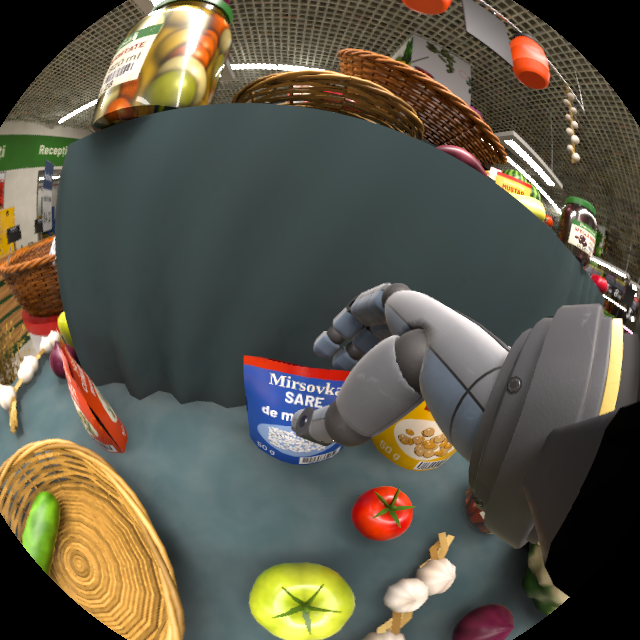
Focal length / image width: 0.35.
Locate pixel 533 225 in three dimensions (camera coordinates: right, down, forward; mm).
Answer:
(260, -115, 168)

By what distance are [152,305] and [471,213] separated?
0.296 m

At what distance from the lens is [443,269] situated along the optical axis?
0.181m

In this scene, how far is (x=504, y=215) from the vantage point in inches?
6.32

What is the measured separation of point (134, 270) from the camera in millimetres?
133

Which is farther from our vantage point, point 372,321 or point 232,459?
point 232,459

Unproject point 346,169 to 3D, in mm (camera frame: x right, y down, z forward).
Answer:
(19, -106, 134)

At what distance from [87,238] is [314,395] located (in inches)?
9.58

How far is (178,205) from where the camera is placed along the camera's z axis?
5.01 inches

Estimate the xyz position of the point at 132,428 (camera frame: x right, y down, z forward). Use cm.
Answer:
(-18.7, 10.8, 15.1)

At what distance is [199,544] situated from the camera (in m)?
0.086

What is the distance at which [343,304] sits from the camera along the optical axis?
7.32 inches

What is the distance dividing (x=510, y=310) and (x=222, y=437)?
1.197 feet

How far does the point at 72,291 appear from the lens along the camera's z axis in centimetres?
12.3

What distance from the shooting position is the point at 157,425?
166mm

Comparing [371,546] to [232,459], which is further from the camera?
[232,459]

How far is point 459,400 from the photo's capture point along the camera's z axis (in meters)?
0.045

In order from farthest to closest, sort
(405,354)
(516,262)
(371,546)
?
1. (516,262)
2. (371,546)
3. (405,354)

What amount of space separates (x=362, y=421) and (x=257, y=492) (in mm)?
138

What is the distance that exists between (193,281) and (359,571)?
0.820 ft

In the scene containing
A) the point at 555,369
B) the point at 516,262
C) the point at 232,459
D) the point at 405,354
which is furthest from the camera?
the point at 516,262

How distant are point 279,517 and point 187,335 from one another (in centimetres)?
16.4

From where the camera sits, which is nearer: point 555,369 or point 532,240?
point 555,369
